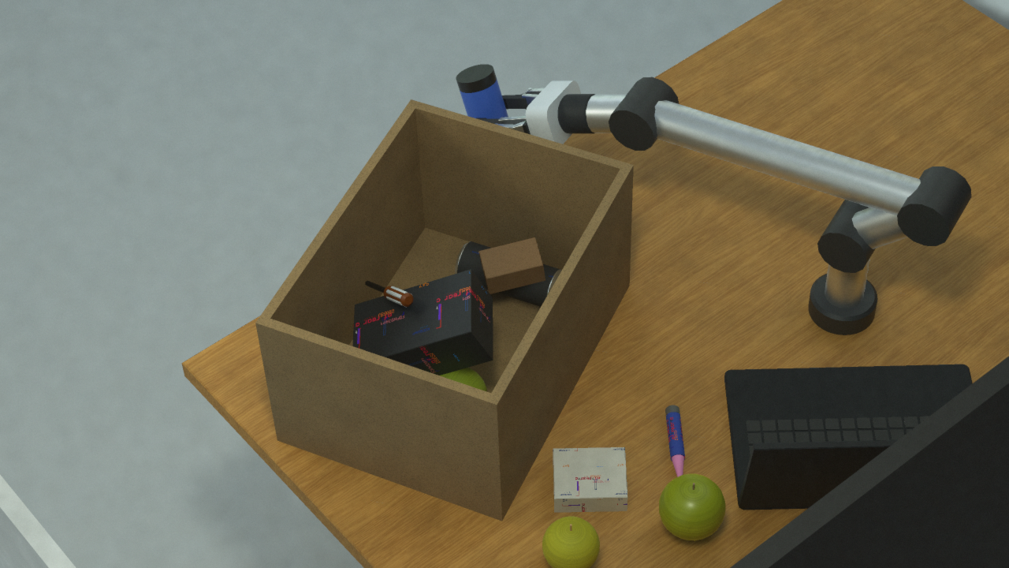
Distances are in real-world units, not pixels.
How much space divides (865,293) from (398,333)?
60.1cm

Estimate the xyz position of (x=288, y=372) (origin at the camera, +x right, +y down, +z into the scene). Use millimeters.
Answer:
(-250, 102, 2253)

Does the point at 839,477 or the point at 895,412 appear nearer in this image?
the point at 839,477

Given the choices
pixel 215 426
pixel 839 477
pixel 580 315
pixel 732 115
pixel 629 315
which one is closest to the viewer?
pixel 839 477

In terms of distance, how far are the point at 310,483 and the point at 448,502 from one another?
16.9 centimetres

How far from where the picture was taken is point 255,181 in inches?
141.78

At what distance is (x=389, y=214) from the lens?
8.083 ft

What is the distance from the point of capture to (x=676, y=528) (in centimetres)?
222.4

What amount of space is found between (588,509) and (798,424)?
281 millimetres

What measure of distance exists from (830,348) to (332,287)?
2.059ft

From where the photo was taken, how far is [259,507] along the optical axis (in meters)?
3.112

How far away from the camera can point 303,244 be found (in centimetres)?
349.2

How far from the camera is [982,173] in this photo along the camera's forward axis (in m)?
2.642

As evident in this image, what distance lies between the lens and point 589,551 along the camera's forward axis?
2.198 meters

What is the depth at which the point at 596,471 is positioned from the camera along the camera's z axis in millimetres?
2293

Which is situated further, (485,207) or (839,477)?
(485,207)

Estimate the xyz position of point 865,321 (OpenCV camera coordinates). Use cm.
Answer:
(45.3, 4.7, 244.7)

